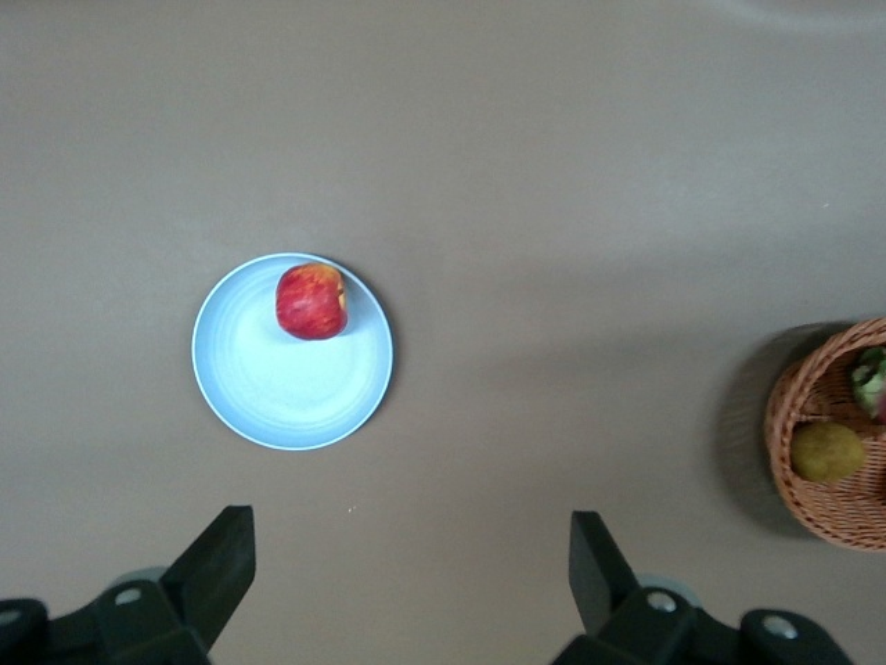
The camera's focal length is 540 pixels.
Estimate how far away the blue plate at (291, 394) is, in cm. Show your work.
Real span ≈ 19.9 cm
Edge pixels: (193, 351), (392, 351)
Apparent span = 392 − 193 = 199 px
Depth = focal length × real span ÷ apparent span = 540 × 19.9 ÷ 199 = 54.0 cm
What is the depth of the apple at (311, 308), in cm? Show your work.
Real span ≈ 7.3 cm
Edge pixels: (311, 263), (311, 340)
Apparent span = 340 − 263 = 77 px
Depth = focal length × real span ÷ apparent span = 540 × 7.3 ÷ 77 = 51.2 cm
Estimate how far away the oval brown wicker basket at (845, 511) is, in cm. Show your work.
Real span ≈ 20.4 cm
Edge pixels: (825, 342), (825, 539)
Apparent span = 539 − 342 = 197 px
Depth = focal length × real span ÷ apparent span = 540 × 20.4 ÷ 197 = 55.9 cm
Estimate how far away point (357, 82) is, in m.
0.53
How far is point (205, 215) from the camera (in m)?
0.54
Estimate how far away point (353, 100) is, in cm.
53.0
